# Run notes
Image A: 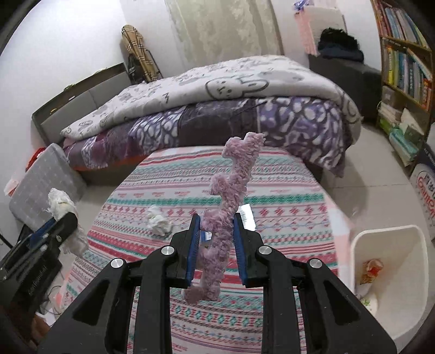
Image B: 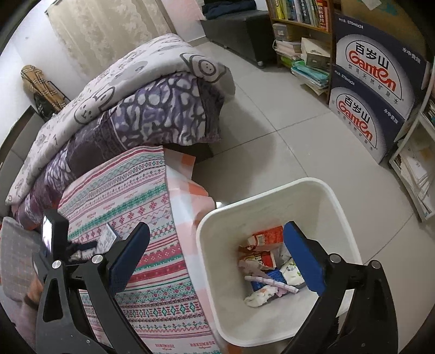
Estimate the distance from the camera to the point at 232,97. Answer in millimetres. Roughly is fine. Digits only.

514

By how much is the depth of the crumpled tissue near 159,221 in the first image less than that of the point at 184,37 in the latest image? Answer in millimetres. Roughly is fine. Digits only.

1313

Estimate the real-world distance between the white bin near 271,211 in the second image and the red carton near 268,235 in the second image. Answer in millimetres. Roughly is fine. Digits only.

135

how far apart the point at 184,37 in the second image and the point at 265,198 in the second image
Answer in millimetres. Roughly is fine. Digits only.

2402

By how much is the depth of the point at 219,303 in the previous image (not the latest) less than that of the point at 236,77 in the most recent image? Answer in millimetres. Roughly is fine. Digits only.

742

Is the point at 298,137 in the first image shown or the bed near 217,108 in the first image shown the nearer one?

point at 298,137 in the first image shown

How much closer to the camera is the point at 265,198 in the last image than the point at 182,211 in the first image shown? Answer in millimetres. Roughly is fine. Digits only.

97

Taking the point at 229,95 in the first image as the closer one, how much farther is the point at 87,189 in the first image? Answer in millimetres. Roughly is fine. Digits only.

597

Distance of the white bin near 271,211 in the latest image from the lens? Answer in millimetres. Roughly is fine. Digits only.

284

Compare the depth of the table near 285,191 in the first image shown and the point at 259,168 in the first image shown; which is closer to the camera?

table near 285,191 in the first image shown

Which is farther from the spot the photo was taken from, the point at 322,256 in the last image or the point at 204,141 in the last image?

point at 204,141 in the last image

